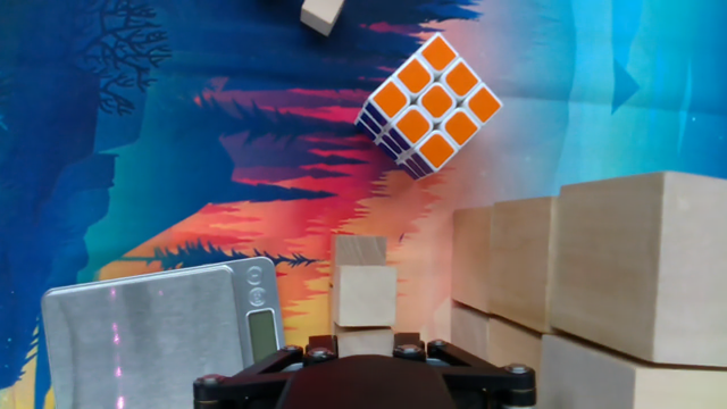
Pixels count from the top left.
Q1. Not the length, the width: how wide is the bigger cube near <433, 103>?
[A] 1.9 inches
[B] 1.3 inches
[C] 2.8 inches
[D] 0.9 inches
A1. [C] 2.8 inches

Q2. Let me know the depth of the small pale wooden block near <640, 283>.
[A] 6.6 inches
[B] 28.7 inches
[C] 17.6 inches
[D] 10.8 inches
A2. [A] 6.6 inches

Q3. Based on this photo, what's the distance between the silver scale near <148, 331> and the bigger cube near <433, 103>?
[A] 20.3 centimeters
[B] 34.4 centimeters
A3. [A] 20.3 centimeters

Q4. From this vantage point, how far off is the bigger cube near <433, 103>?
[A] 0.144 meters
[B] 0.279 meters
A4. [B] 0.279 meters

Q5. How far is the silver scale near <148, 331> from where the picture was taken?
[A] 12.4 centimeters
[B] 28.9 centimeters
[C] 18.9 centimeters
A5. [B] 28.9 centimeters

